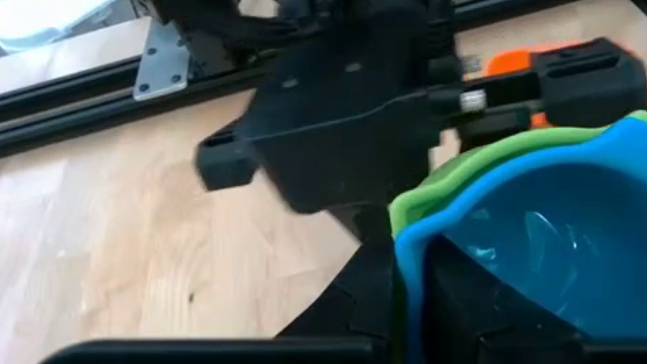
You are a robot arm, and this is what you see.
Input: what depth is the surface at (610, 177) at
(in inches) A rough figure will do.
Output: 4
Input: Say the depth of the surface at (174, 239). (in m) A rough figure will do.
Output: 0.33
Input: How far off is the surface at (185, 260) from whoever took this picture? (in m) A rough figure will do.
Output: 0.31
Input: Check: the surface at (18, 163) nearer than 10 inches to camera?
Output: No
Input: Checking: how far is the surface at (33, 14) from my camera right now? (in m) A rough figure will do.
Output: 1.18
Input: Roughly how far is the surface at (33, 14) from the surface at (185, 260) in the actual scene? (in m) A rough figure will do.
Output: 1.18
